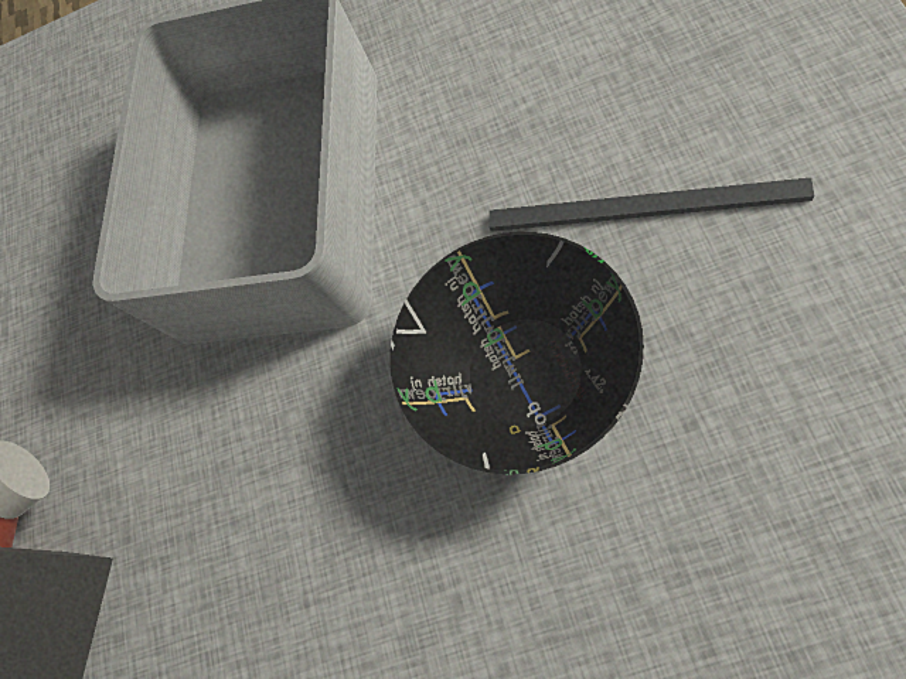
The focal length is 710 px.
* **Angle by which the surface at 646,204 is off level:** 2°
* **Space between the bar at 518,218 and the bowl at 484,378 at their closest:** 0.034 m
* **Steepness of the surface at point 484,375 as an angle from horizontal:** 0°
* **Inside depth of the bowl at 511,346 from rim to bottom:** 0.032 m
